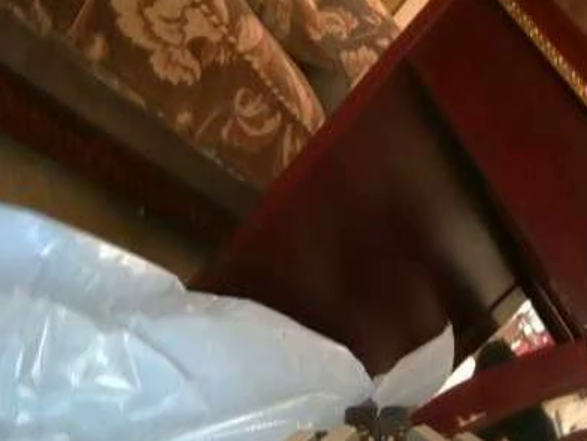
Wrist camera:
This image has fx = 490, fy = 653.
Is the surface at (108, 178) more distant from the camera than 540 millimetres? (yes/no) Yes
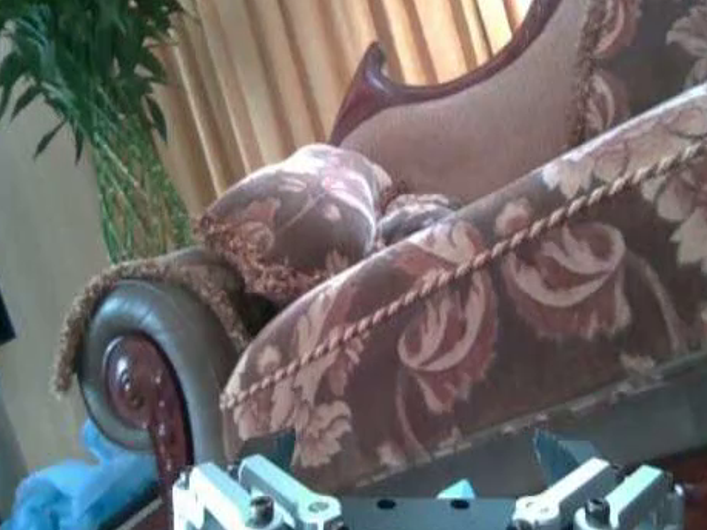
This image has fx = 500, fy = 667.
Is the surface at (479, 76) more distant from the camera than 840 millimetres? (yes/no) Yes
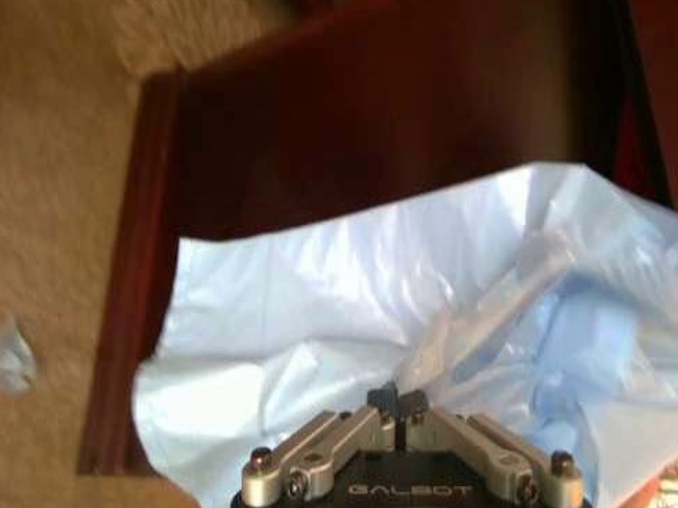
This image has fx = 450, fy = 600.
Is the surface at (60, 22) more distant from the camera than 1000 millimetres? (yes/no) No
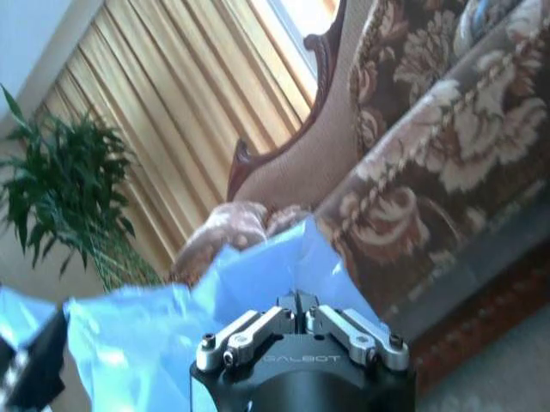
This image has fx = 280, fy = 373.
Is the surface at (20, 51) more distant from the camera than 3400 millimetres? (yes/no) No
